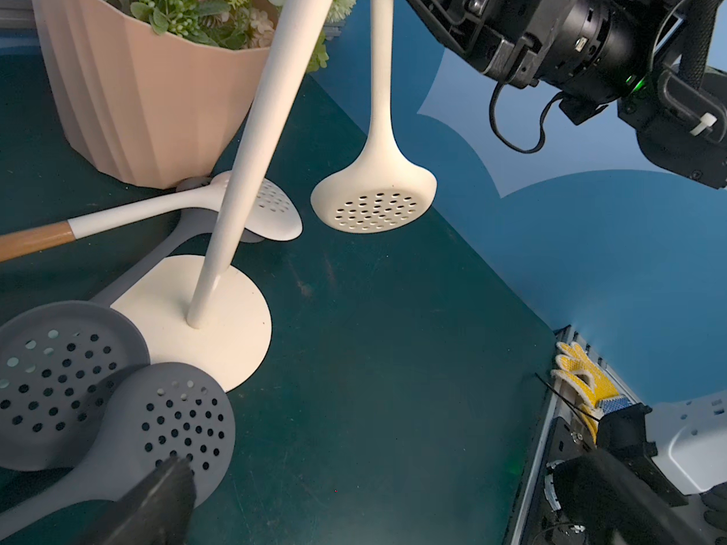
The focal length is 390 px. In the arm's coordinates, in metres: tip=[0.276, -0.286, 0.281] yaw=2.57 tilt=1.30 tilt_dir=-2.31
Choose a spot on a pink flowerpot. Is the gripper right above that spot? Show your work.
Pink flowerpot: pixel (152, 97)
Going straight down, the gripper lands: below the picture
Error right in the picture ≈ -0.143 m
Error up in the picture ≈ 0.270 m
Picture right, in the arm's axes = (cos(yaw), sin(yaw)) = (cos(2.57), sin(2.57)) = (-0.841, 0.541)
Picture up, in the arm's axes = (-sin(yaw), cos(yaw)) = (-0.541, -0.841)
Move = error right · picture right + error up · picture up = -0.143 · (-0.841, 0.541) + 0.270 · (-0.541, -0.841) = (-0.026, -0.304) m
Goal = tip + move = (0.276, -0.286) + (-0.026, -0.304) = (0.250, -0.590) m
Length of the move = √((-0.026)² + (-0.304)²) = 0.305 m
Lined up (within 0.02 m)? 0.305 ≥ 0.02, so no
